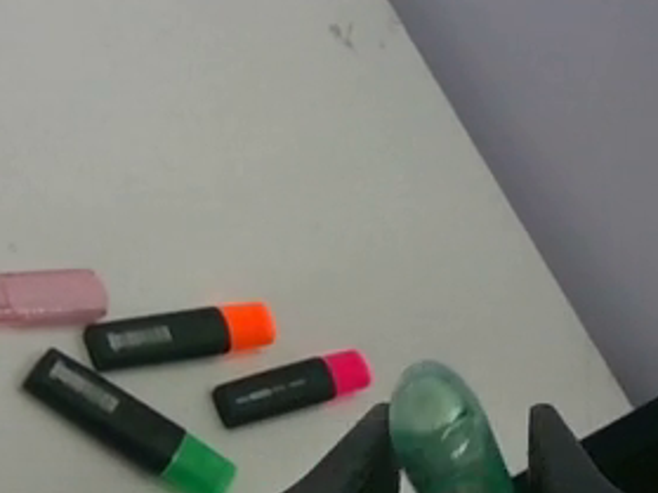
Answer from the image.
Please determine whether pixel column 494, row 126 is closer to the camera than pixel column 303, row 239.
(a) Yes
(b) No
b
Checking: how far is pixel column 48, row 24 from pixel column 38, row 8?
1.1 centimetres
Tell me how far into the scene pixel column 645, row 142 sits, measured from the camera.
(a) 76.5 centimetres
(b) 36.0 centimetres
a
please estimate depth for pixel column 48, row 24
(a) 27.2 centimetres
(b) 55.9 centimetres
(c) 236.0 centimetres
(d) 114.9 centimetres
b
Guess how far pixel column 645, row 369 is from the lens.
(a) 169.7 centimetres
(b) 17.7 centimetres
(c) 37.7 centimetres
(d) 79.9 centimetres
d
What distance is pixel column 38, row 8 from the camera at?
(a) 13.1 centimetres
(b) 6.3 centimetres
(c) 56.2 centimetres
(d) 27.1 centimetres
c
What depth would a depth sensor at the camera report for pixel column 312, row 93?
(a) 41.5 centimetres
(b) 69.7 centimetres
b
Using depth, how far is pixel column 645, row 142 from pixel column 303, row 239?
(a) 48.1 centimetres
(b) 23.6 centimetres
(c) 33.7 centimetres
c
